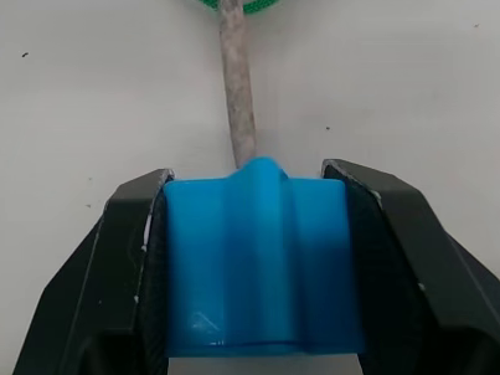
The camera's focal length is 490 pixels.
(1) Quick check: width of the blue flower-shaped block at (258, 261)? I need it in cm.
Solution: Approximately 3.0 centimeters
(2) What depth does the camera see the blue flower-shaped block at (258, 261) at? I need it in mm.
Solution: Approximately 73 millimeters
